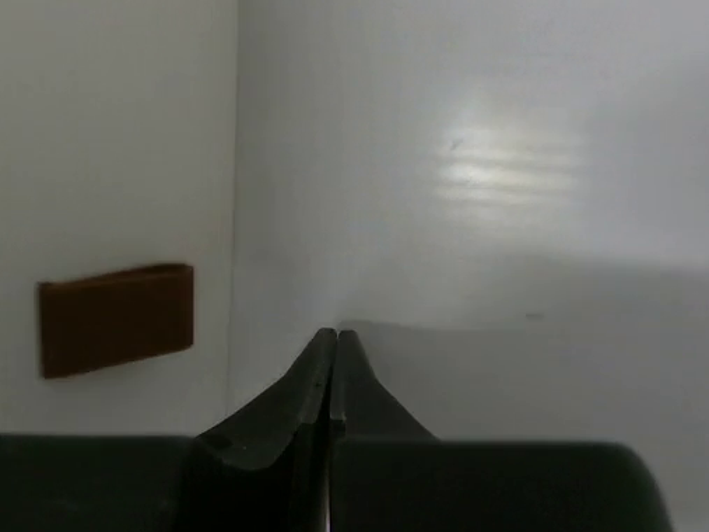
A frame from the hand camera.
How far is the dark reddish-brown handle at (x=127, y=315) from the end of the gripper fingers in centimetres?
5.3

